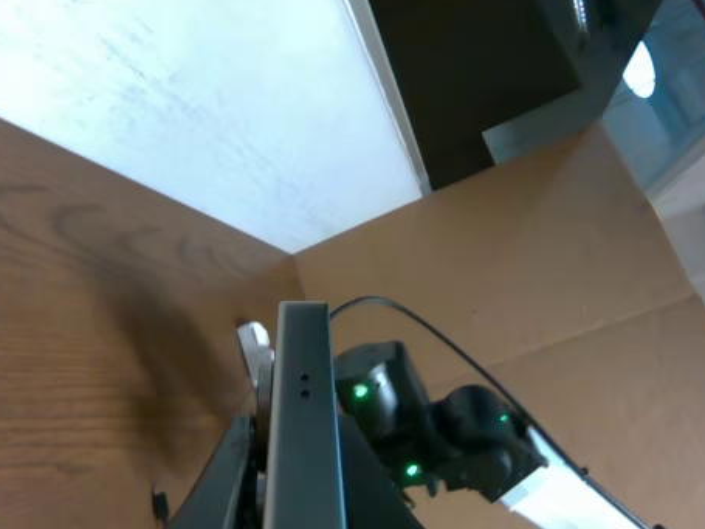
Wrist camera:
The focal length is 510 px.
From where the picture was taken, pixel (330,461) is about 7.4 cm away.
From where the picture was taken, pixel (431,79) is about 83.4 cm away.
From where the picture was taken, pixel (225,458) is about 7.3 cm away.
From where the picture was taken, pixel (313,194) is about 97.9 cm away.
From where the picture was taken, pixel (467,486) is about 40.0 cm away.
